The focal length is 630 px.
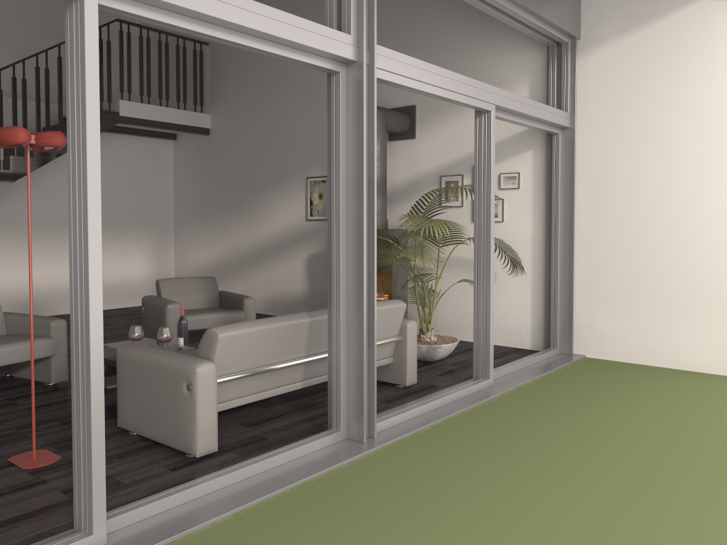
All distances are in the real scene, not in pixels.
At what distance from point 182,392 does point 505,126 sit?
4507 millimetres

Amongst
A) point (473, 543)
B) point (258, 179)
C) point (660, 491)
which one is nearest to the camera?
point (473, 543)

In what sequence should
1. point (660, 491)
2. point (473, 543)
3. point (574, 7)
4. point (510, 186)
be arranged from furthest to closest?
point (510, 186), point (574, 7), point (660, 491), point (473, 543)

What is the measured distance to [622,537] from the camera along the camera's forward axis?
2.59 m

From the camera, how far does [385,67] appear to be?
3.80m

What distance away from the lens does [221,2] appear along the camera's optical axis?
2.85 meters

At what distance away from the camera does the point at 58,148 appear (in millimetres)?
3407

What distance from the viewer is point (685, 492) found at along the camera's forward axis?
9.91ft

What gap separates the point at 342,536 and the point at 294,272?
20.3ft

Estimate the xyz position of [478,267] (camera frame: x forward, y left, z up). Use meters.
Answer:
(4.97, -0.91, -0.16)

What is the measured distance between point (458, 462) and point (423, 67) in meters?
2.45

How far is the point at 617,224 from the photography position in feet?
19.3

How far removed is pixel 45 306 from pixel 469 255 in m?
6.03

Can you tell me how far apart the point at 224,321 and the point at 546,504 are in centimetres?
407

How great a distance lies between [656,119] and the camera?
5651 millimetres

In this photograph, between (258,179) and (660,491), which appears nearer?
(660,491)

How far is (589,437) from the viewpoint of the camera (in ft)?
12.5

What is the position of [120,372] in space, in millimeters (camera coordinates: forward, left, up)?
(3845, 1486, -758)

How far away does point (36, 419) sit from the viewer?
4.16m

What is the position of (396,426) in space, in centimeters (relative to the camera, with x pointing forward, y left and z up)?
(395, -21, -112)

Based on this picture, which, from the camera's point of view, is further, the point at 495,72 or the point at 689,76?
the point at 495,72

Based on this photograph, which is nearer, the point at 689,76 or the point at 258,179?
the point at 689,76

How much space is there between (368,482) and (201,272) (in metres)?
7.37
